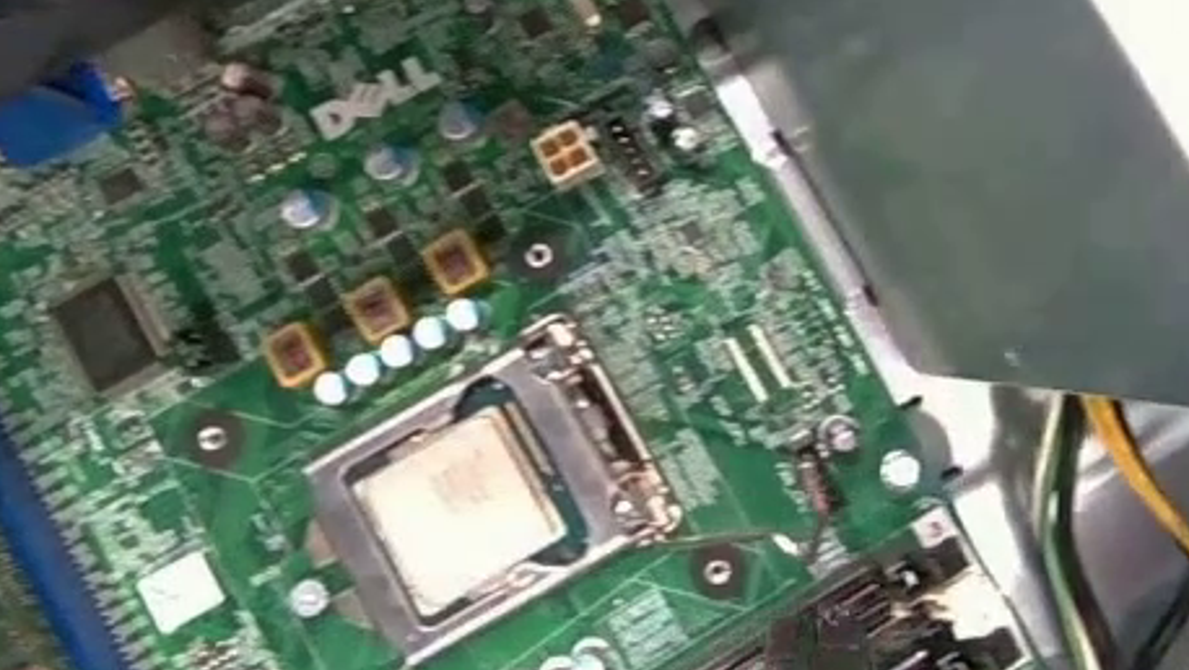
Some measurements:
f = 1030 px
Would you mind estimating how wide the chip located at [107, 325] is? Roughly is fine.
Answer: about 17 mm
